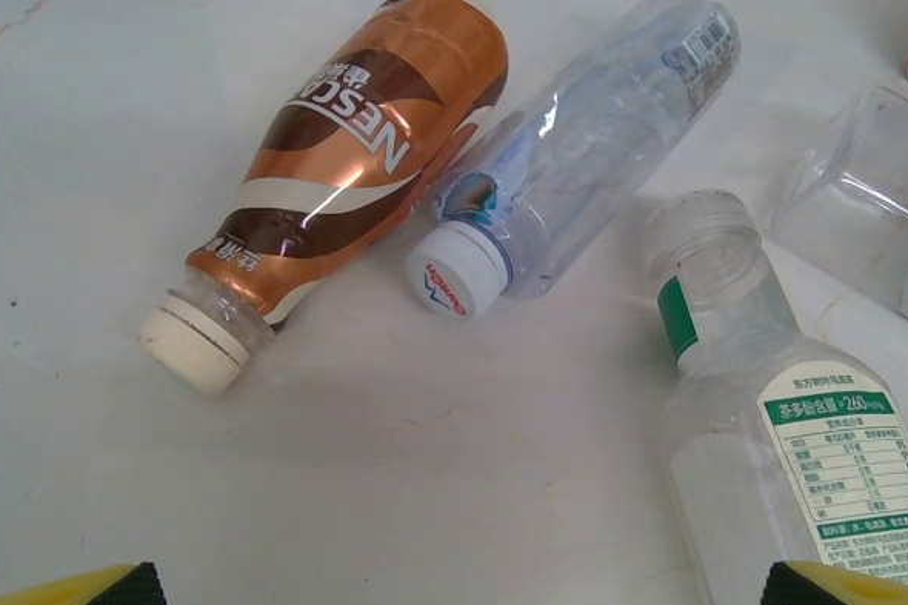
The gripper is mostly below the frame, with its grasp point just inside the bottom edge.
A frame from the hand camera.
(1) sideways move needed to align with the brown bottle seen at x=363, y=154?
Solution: left: 2.9 centimeters
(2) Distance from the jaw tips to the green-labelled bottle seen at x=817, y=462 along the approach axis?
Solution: around 6.4 centimeters
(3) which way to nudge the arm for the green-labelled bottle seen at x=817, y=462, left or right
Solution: right
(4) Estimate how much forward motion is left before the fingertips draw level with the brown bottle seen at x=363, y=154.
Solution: around 12.9 centimeters
